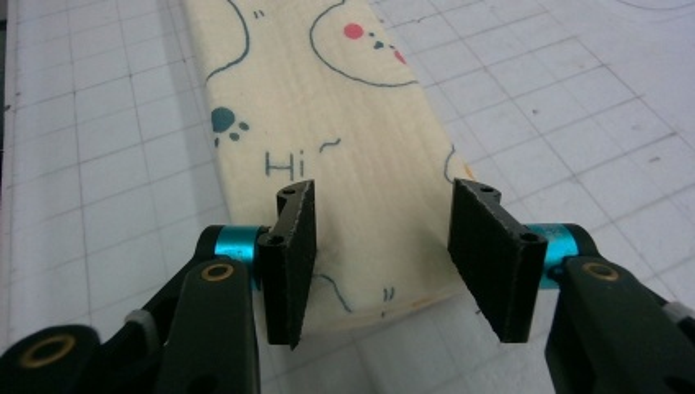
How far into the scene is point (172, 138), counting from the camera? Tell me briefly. Close to 137 mm.
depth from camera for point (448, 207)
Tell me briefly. About 102 mm from the camera.
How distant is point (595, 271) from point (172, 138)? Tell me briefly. Roughly 138 mm.
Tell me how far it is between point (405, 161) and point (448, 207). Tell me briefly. About 20 mm.
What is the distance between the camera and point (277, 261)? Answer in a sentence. The depth is 69 mm.
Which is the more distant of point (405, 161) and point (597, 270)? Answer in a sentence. The more distant is point (405, 161).
